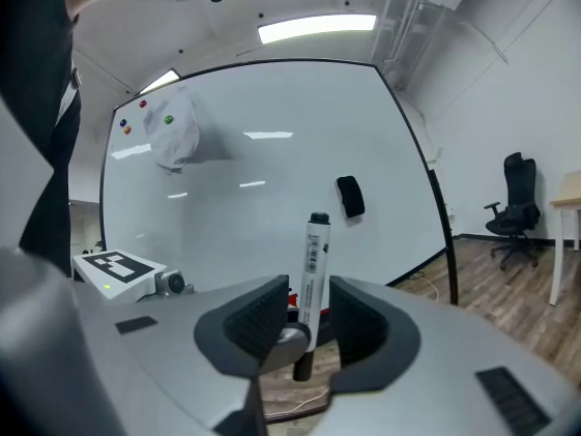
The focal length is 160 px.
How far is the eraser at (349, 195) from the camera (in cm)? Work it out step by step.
Real span ~ 11.7 cm
Opposite edges: (344, 176), (356, 218)
Span in pixels = sqrt((356 - 344)**2 + (218 - 176)**2) = 44 px
Distance = focal length * real span / span in pixels = 160 * 11.7 / 44 = 42.5 cm
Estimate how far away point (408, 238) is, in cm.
46.1
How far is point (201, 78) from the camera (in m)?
0.422
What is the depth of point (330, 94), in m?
0.505
